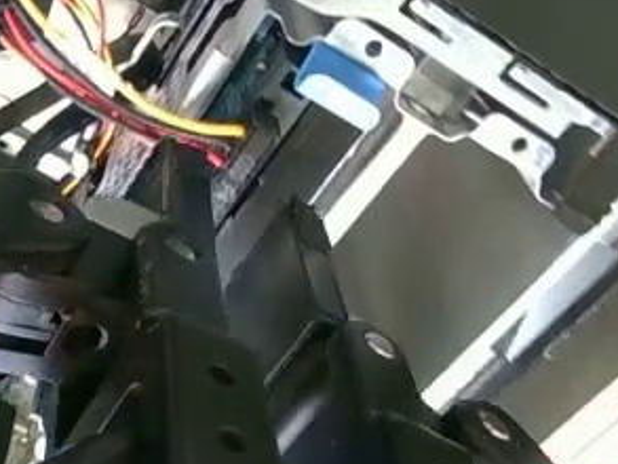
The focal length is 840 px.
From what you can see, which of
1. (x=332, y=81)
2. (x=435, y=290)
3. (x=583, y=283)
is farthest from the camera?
(x=435, y=290)

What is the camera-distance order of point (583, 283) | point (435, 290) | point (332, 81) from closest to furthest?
point (332, 81)
point (583, 283)
point (435, 290)

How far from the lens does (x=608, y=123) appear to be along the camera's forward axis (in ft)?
0.533

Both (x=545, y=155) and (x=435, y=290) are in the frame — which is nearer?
(x=545, y=155)

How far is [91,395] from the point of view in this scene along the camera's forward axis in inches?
4.10

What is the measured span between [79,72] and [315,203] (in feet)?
0.186

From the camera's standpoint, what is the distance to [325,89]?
158 mm

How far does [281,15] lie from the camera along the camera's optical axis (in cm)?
16.6

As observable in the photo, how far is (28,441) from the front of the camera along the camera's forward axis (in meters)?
0.381

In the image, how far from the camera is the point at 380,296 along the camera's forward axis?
11.05 inches

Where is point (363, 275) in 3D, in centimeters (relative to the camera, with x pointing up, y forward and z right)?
(-1.5, 30.0, 1.8)

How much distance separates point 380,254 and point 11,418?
0.171 m

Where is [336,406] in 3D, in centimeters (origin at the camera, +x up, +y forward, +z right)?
(-2.3, 11.1, 0.3)

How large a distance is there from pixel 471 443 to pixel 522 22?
0.229 ft

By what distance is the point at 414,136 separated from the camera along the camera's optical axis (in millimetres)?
174

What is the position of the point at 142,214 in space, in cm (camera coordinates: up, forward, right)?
(0.3, 12.5, -2.5)

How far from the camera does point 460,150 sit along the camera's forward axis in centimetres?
27.9

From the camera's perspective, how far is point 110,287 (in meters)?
0.109

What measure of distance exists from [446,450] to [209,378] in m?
0.030

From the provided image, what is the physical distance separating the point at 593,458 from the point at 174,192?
0.375 meters

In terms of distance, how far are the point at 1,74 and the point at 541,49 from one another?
9.08 inches

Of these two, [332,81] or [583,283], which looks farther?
[583,283]
